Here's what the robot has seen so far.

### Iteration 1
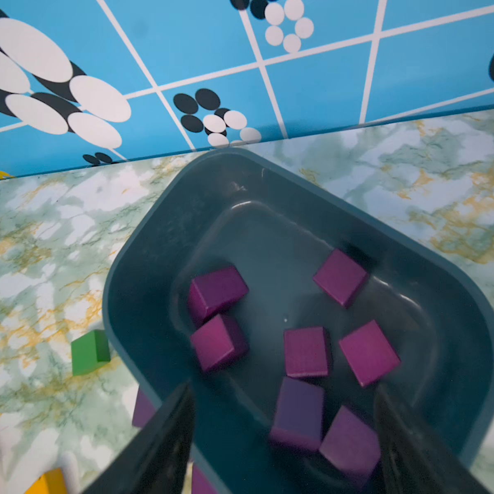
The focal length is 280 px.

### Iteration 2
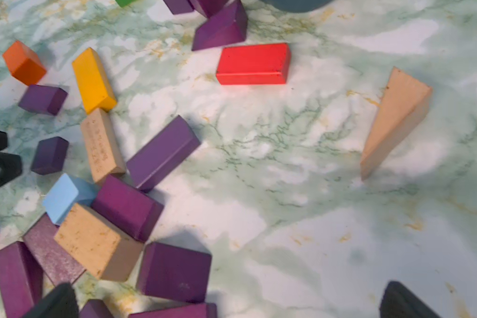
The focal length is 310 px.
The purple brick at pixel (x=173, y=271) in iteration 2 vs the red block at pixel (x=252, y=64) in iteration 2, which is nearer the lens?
the purple brick
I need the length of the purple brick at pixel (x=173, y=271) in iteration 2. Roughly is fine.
2 in
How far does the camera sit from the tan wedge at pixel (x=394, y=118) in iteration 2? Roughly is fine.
7 in
